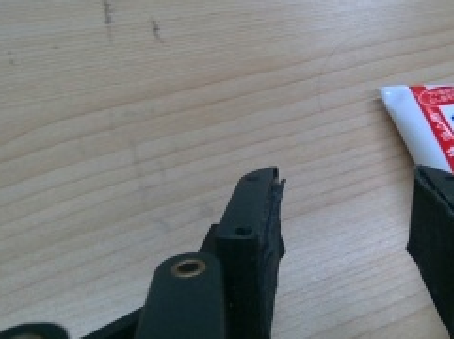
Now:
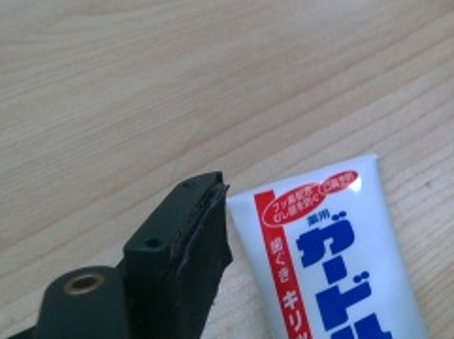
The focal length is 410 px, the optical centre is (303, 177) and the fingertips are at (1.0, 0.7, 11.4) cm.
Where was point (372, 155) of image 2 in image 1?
out of view
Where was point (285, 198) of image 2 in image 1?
[436, 90]
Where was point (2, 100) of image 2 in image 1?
out of view
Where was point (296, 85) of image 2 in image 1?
[425, 28]
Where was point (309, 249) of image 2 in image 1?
out of view
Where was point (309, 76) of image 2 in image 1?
[435, 24]
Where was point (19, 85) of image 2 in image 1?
out of view
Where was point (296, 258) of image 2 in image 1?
out of view
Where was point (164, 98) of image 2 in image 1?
[314, 13]
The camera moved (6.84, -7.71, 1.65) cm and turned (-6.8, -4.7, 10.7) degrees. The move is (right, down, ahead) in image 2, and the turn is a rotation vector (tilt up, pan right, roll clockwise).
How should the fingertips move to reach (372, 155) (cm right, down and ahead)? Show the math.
In image 1: out of view, so can't triangulate
Depth ≈ 16.3 cm
Right of the camera = (x − centre x) × depth ÷ focal length = (372 − 303) × 16.3 ÷ 410 = 2.7 cm
Down from the camera = (y − centre y) × depth ÷ focal length = (155 − 177) × 16.3 ÷ 410 = -0.9 cm
Offset = (right, down, depth) − fingertips = (2.7, -0.9, 16.3) − (1.0, 0.7, 11.4) = (1.7, -1.6, 4.9) cm
Would closing now pinch that exact spot? no
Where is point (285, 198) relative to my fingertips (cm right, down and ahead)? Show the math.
In image 1: (436, 90)
Lens distortion: small
Corrected for the turn = (436, 90) rotated by (6.8, 4.7, -10.7) degrees = (455, 6)
Disparity in y = 6 − 198 = -192 px
Pixels from centre = 6 − 177 = -171 px
Depth = (focal length × move down − pixels from centre × move ahead) ÷ disparity = (410 × (-7.71) − (-171) × 1.65) ÷ (-192) = (-3161.1 − (-282.15)) ÷ (-192) = -2878.95 ÷ (-192) = 15.0 cm
Right of the camera = (x − centre x) × depth ÷ focal length = (285 − 303) × 15.0 ÷ 410 = -0.7 cm
Down from the camera = (y − centre y) × depth ÷ focal length = (198 − 177) × 15.0 ÷ 410 = 0.8 cm
Offset = (right, down, depth) − fingertips = (-0.7, 0.8, 15.0) − (1.0, 0.7, 11.4) = (-1.7, 0.1, 3.6) cm
Would closing now pinch that exact spot? no
